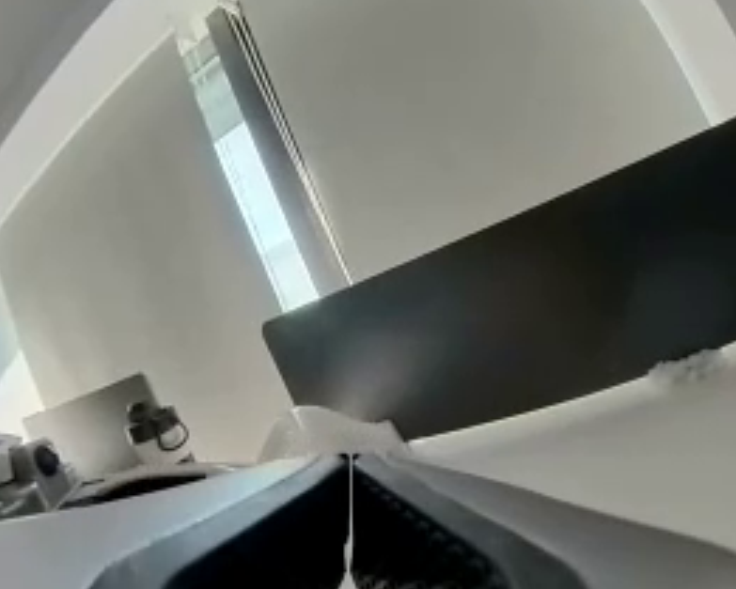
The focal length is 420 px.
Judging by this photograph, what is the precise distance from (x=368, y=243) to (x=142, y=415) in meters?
0.50

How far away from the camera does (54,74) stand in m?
0.81

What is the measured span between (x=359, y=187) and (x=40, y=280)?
118.2cm

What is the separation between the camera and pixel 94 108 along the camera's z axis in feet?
3.25

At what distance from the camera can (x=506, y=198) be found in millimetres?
711

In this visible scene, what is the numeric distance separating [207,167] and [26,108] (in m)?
0.58

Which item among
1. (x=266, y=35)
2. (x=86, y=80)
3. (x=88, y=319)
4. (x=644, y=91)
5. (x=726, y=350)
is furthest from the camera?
(x=88, y=319)

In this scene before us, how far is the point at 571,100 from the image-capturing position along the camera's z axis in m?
0.63

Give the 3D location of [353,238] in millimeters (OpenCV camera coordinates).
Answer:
(-28, -110, 827)

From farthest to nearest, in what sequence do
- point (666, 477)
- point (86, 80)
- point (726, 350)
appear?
point (86, 80), point (726, 350), point (666, 477)

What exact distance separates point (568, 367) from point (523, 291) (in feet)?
0.36

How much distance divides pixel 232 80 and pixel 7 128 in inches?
28.38

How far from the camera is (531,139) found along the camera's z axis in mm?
672

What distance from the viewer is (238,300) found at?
2.988 ft

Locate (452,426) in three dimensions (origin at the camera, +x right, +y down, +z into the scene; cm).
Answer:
(11.5, 18.2, 57.4)

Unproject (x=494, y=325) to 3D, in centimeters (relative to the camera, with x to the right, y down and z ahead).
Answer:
(15.5, 4.0, 51.5)

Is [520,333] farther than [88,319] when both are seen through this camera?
No

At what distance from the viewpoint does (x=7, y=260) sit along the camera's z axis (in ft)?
4.29

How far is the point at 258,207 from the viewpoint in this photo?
88.6 cm

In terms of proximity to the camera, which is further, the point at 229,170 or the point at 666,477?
the point at 229,170

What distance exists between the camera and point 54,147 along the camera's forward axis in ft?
3.54

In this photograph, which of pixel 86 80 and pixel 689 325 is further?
pixel 86 80

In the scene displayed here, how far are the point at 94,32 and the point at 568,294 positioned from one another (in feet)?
3.53
